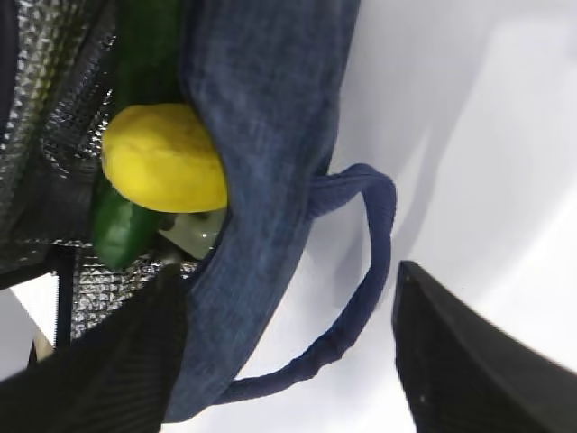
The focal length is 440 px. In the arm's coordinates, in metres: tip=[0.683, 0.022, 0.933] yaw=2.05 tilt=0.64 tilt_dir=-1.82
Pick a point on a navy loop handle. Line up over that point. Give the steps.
Navy loop handle: at (334, 191)
Spot straight below the gripper: (408, 241)
Offset right in the image ≈ 0.002 m
Offset up in the image ≈ 0.028 m
Image right, in the arm's axes = (cos(yaw), sin(yaw)) = (cos(2.05), sin(2.05)) = (-0.461, 0.887)
Image up, in the arm's axes = (-sin(yaw), cos(yaw)) = (-0.887, -0.461)
Move = offset right * image right + offset up * image up = 0.002 * (-0.461, 0.887) + 0.028 * (-0.887, -0.461) = (-0.026, -0.011) m
New position = tip + move = (0.683, 0.022) + (-0.026, -0.011) = (0.657, 0.011) m
Length of the move = sqrt((-0.026)^2 + (-0.011)^2) = 0.028 m
Lined up before the move (within 0.02 m)? 0.028 >= 0.02, so no
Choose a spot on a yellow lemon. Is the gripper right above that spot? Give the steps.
Yellow lemon: at (160, 161)
Spot straight below the gripper: (408, 241)
Offset right in the image ≈ -0.064 m
Offset up in the image ≈ 0.040 m
Image right, in the arm's axes = (cos(yaw), sin(yaw)) = (cos(2.05), sin(2.05)) = (-0.461, 0.887)
Image up, in the arm's axes = (-sin(yaw), cos(yaw)) = (-0.887, -0.461)
Move = offset right * image right + offset up * image up = -0.064 * (-0.461, 0.887) + 0.040 * (-0.887, -0.461) = (-0.006, -0.075) m
New position = tip + move = (0.683, 0.022) + (-0.006, -0.075) = (0.677, -0.053) m
Length of the move = sqrt((-0.006)^2 + (-0.075)^2) = 0.075 m
Lined up (within 0.02 m)? 0.075 >= 0.02, so no
